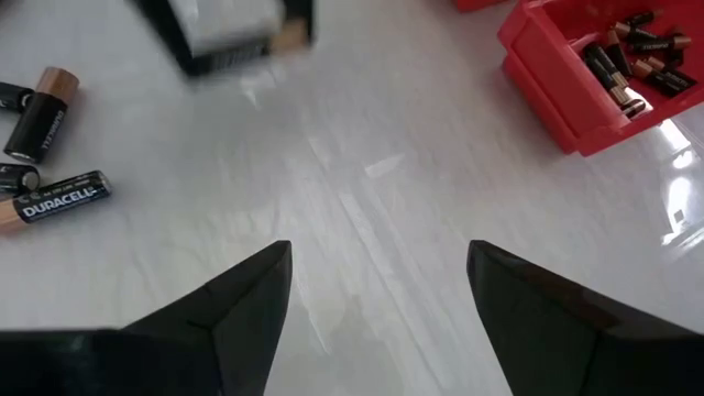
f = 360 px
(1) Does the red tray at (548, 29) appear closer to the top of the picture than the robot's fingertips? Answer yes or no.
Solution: Yes.
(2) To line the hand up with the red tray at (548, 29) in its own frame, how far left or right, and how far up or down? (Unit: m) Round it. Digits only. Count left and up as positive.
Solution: -0.10, 0.07
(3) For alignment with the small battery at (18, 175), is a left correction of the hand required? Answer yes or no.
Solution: Yes.
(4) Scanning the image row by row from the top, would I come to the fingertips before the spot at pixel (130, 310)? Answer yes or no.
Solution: Yes.
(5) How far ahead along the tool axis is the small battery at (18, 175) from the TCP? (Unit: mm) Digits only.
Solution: 55
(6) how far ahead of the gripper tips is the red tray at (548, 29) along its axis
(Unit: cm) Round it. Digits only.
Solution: 13
